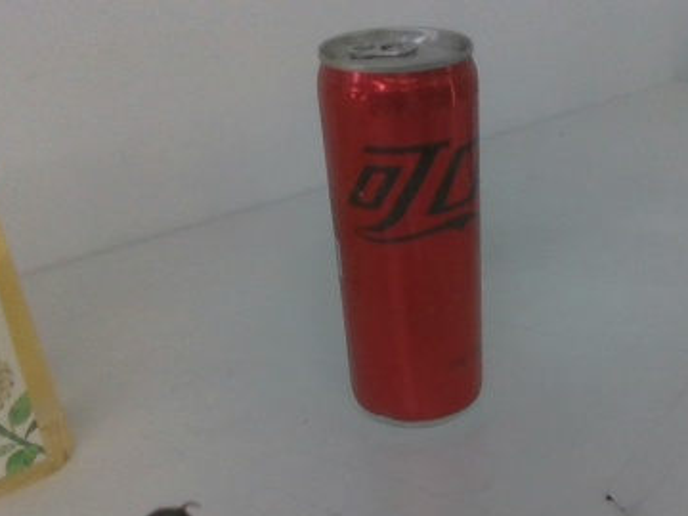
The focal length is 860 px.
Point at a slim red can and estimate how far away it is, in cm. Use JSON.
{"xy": [398, 73], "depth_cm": 27.8}
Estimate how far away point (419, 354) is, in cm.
34.1
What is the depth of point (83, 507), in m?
0.331
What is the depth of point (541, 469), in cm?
33.5
